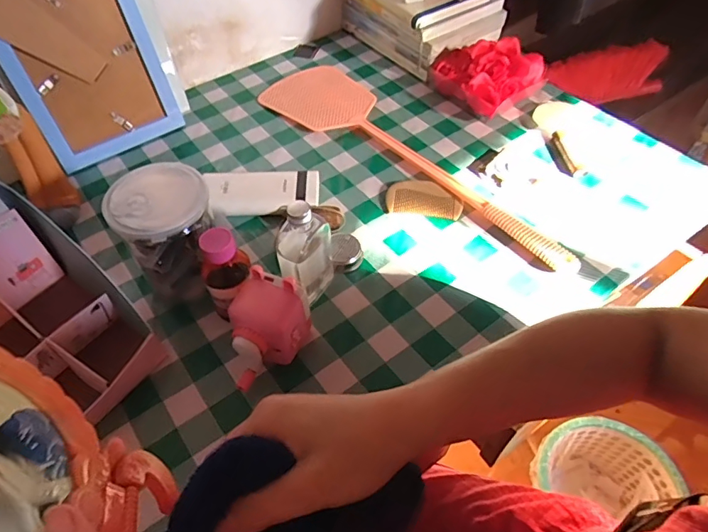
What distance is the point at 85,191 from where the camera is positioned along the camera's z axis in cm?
59.7

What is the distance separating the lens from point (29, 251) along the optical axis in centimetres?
46.2

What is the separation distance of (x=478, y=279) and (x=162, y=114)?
0.464 metres

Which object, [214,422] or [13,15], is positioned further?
[13,15]

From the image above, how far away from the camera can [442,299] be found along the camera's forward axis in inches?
19.14

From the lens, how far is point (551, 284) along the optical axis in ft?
1.626

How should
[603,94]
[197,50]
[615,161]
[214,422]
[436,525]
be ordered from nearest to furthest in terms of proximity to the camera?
[214,422]
[436,525]
[615,161]
[197,50]
[603,94]

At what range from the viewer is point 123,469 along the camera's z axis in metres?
0.256

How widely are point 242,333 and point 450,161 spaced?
35.5cm

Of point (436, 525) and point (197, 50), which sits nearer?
point (436, 525)

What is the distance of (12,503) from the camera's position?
197 millimetres

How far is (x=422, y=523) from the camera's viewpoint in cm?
55.4

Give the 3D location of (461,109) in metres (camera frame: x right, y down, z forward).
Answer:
(0.149, -0.217, 0.689)

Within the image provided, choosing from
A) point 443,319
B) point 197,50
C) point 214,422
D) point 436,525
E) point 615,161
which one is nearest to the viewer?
point 214,422

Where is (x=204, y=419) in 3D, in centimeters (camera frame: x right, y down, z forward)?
(-13.0, 13.4, 41.2)

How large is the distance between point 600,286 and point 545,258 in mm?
59

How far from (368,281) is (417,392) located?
0.788 ft

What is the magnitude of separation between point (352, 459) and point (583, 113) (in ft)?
2.019

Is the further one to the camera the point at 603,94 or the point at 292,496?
the point at 603,94

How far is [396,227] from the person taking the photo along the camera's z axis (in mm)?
554

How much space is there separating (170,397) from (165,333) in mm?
74

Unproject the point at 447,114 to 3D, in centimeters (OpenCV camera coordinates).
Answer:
(13.0, -21.2, 69.6)

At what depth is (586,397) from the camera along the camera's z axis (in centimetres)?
31.9
